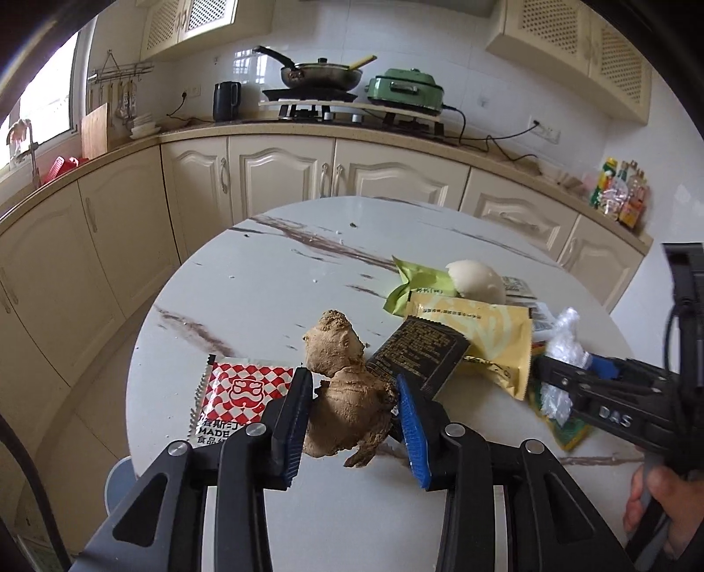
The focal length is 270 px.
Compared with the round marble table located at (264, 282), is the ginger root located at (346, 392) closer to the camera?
yes
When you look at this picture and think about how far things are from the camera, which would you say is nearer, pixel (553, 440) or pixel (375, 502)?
Going with pixel (375, 502).
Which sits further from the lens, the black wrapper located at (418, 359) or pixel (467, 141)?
That would be pixel (467, 141).
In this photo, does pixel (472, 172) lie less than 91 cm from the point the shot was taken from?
yes
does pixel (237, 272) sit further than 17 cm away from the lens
yes
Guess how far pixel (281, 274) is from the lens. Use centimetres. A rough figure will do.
Somewhere near 31 cm.
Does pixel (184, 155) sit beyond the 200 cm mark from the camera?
no
